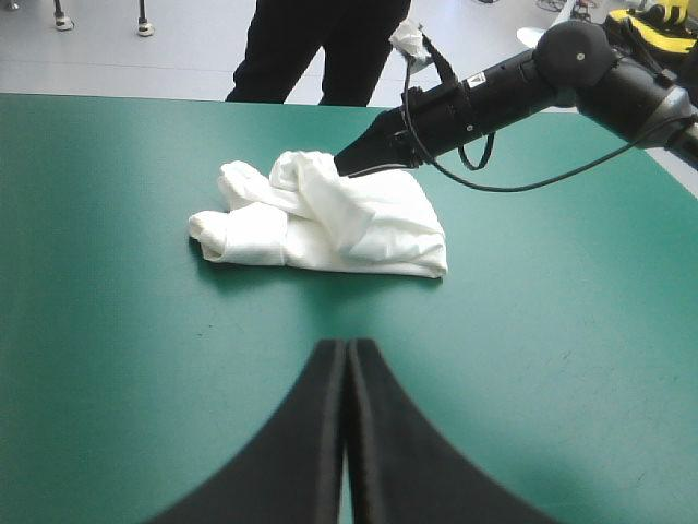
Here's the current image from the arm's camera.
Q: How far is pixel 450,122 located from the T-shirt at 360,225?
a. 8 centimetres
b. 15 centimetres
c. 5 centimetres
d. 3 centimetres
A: b.
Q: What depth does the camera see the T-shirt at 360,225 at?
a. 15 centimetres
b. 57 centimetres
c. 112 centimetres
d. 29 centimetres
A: b.
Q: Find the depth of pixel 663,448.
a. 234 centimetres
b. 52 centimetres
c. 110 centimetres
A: b.
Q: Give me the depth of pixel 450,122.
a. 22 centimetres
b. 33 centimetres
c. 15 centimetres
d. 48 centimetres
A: d.
